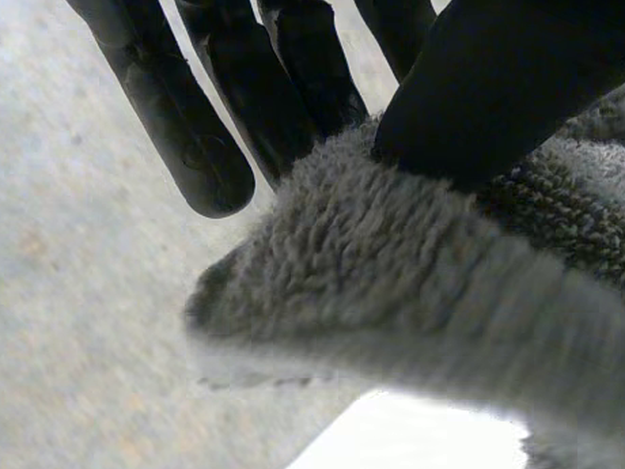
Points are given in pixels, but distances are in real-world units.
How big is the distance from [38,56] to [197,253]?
0.315m

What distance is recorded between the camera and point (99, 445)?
0.659 metres

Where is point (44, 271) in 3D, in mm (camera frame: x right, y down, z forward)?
(-317, 43, 664)

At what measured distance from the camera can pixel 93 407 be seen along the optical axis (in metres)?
0.661

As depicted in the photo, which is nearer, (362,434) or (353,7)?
(362,434)

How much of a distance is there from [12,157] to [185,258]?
23.6 cm

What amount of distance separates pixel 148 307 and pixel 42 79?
0.313 metres

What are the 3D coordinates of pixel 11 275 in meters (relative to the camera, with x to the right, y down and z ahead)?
(-0.350, 0.047, 0.657)

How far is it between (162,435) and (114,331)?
139mm

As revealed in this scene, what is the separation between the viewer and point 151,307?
684 millimetres

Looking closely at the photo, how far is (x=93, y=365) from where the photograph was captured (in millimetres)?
665

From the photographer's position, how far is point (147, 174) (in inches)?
27.50

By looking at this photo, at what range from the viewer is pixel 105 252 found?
0.680 m

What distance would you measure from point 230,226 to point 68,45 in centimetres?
30.7

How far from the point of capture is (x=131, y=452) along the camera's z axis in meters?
0.665

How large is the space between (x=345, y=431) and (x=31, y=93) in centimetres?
57.1

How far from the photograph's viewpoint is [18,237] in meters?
0.662

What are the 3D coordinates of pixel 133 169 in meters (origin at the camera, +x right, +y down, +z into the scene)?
(-0.226, -0.084, 0.696)

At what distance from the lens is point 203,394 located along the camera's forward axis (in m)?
0.687
